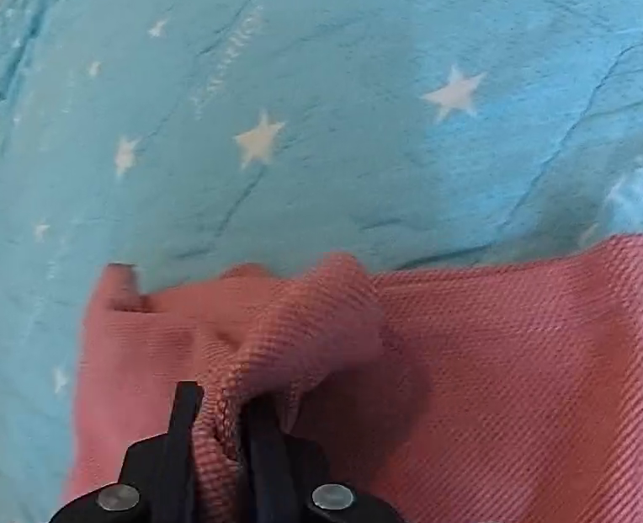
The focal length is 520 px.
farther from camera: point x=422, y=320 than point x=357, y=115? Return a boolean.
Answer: false
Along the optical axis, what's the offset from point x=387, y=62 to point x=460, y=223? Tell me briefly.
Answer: Roughly -45mm.
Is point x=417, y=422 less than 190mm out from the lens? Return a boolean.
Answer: true
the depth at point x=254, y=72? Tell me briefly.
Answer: 252mm from the camera.
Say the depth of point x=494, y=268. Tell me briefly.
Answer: Depth: 131mm.
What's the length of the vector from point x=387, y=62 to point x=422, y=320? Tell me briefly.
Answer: ~113mm
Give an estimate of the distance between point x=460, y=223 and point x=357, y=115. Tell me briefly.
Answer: My estimate is 70mm.
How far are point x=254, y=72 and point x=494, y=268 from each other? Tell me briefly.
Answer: The distance is about 174mm.
